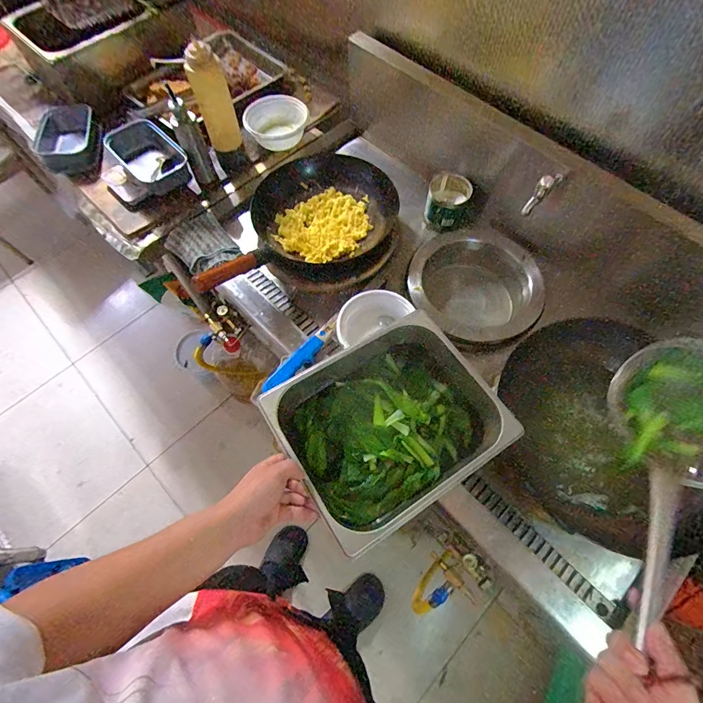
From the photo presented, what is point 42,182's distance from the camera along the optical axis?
193.7 cm

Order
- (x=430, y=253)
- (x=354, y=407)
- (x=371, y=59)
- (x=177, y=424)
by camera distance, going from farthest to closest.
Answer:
(x=177, y=424) > (x=371, y=59) > (x=430, y=253) > (x=354, y=407)

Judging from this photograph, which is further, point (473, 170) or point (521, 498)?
point (473, 170)

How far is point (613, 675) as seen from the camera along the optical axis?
33.9 centimetres

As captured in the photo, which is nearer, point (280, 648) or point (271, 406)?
point (280, 648)

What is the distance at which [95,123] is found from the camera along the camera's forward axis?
1.007 metres

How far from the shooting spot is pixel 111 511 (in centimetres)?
140.4

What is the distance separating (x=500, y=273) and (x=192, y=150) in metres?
0.789

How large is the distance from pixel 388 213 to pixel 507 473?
623 mm

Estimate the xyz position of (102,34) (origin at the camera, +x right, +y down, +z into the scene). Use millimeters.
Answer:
(-602, -766, 913)

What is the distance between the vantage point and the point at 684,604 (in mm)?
870

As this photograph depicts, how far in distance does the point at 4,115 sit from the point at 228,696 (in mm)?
1786

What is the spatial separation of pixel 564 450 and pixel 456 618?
99.0cm

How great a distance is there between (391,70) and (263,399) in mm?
932

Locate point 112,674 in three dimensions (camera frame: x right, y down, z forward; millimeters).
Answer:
(-185, 250, 282)

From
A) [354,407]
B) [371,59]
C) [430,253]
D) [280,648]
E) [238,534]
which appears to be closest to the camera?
[280,648]

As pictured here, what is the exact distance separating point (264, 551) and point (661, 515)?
1.171 meters

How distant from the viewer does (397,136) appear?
1048mm

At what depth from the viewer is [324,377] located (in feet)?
2.065

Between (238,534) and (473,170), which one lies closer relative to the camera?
(238,534)

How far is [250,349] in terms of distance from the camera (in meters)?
1.297

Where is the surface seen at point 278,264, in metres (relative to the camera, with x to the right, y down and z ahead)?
(-0.171, -0.203, 0.875)

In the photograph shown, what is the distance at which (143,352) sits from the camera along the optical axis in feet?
5.452
